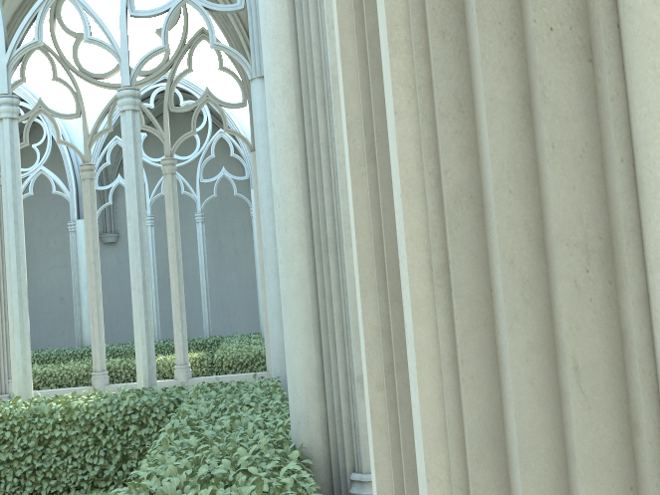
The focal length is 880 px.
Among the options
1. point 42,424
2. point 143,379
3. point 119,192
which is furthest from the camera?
point 119,192

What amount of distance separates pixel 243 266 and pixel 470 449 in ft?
84.6

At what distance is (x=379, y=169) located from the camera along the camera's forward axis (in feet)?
4.28

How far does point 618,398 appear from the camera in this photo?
0.82 meters

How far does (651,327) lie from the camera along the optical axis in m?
0.79

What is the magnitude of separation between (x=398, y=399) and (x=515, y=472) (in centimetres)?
44

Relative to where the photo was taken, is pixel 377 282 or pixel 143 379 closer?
pixel 377 282

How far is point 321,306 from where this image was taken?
4611 mm

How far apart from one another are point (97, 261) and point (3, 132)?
4.78 metres

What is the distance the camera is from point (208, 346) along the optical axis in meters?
21.1

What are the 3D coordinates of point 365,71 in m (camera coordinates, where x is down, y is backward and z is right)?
(-0.27, -1.33, 0.05)

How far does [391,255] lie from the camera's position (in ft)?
4.26

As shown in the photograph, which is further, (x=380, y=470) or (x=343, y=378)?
(x=343, y=378)

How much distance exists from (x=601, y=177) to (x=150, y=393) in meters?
8.70

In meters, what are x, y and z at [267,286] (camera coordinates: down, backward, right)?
(0.41, -9.30, -0.66)

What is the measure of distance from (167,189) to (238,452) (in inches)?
386

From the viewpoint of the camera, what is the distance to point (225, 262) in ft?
86.8

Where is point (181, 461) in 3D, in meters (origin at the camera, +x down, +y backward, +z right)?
(1.14, -4.68, -0.79)

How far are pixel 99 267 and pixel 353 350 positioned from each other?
1001cm

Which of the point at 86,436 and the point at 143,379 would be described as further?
the point at 143,379

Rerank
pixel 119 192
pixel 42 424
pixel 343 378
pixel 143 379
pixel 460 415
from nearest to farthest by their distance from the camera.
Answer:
pixel 460 415, pixel 343 378, pixel 42 424, pixel 143 379, pixel 119 192

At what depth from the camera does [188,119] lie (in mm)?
26624

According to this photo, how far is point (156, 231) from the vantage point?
2633 centimetres
